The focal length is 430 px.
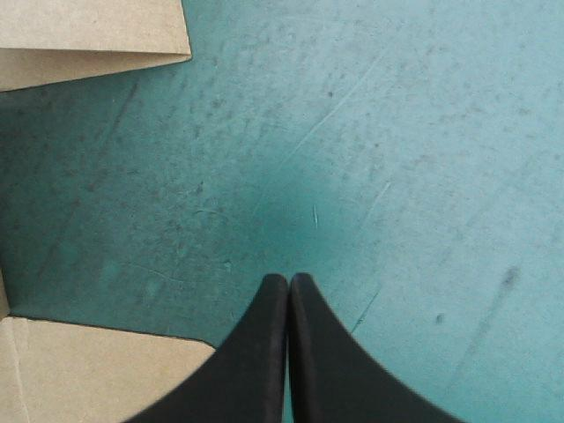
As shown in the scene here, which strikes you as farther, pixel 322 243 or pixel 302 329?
pixel 322 243

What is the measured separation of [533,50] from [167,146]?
16.8 cm

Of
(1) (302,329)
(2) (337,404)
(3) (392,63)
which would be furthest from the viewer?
(3) (392,63)

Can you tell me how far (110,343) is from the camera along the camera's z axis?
8.14 inches

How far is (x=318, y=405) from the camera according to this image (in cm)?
6.3

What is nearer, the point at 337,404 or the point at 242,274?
the point at 337,404

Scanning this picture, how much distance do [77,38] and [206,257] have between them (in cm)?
10.5

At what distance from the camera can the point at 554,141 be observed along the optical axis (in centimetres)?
19.7

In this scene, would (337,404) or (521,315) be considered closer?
(337,404)

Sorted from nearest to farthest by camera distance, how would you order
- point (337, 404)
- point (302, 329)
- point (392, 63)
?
point (337, 404), point (302, 329), point (392, 63)

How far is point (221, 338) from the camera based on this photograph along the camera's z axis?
207mm

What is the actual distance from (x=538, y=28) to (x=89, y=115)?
0.203 metres

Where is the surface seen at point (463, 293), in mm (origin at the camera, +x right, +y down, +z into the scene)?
(85, 48, 204)

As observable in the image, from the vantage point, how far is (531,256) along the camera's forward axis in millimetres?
202

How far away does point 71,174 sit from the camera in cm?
20.0

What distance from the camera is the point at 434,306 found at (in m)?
0.205

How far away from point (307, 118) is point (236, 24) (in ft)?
0.170

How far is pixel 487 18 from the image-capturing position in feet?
0.632

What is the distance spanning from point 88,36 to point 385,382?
0.151m

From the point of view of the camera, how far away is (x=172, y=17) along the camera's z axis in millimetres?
188

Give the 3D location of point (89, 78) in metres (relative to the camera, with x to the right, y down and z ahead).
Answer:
(-0.086, -0.050, 0.196)

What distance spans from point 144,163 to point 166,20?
0.206 ft

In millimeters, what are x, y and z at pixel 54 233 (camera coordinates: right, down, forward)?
(-104, 19, 202)
